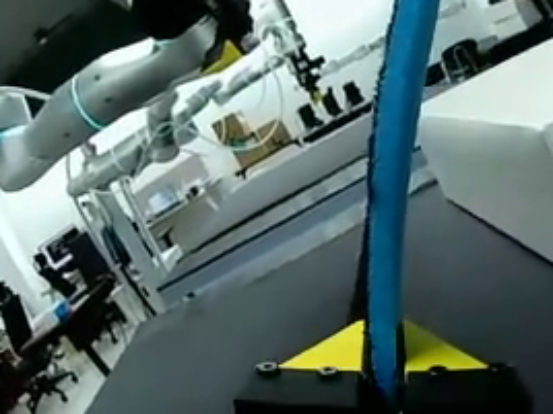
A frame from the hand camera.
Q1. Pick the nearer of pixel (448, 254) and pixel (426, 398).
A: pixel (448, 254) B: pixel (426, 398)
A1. B

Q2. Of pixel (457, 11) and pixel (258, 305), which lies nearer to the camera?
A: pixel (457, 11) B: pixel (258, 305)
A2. B

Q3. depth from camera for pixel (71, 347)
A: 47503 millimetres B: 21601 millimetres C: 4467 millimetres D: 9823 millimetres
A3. C

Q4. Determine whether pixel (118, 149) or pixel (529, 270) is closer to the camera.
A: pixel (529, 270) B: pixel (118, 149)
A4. A

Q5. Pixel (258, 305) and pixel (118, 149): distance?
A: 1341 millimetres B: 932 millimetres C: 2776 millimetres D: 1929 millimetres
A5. A

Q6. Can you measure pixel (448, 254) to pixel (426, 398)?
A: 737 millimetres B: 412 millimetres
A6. B

